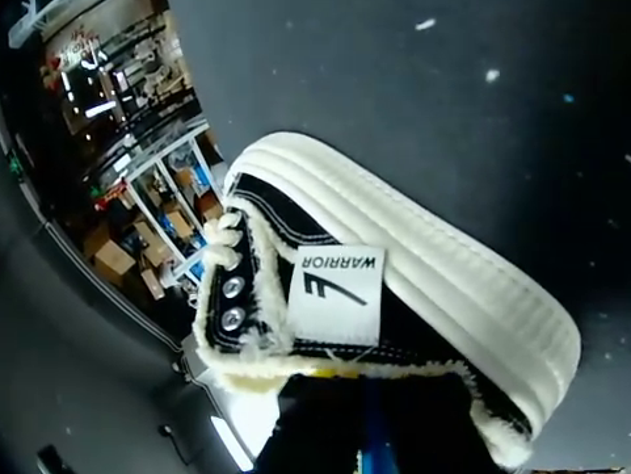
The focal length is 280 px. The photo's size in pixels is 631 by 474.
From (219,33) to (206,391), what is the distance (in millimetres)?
4406

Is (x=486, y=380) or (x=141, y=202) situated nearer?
(x=486, y=380)

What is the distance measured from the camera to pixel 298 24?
3.85 inches

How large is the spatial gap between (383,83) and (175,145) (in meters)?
2.578

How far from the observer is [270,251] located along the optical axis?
125 millimetres

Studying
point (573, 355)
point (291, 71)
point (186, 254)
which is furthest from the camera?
point (186, 254)

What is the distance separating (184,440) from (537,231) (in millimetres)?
4501

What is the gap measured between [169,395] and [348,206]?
15.254 ft

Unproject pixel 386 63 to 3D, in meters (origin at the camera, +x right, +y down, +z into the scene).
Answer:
(0.021, -0.057, 0.076)

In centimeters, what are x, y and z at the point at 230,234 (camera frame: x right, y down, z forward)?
(-4.9, -0.2, 15.2)

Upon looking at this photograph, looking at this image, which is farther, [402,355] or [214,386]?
[214,386]

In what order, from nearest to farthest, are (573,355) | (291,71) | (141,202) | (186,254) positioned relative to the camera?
(573,355)
(291,71)
(141,202)
(186,254)

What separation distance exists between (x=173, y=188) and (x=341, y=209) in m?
2.667

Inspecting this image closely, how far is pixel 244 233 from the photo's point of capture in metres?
0.149

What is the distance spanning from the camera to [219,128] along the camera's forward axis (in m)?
0.378

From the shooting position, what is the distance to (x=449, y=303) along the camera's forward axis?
0.079 meters

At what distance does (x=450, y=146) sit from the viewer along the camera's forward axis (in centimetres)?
7.5

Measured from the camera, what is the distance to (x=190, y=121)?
2.307 metres

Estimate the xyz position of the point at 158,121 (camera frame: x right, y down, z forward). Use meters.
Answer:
(-1.567, -1.077, 2.168)

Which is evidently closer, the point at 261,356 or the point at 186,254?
the point at 261,356

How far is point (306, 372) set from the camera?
0.084 meters

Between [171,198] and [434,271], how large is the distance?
2859 mm

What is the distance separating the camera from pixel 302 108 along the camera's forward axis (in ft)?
0.464
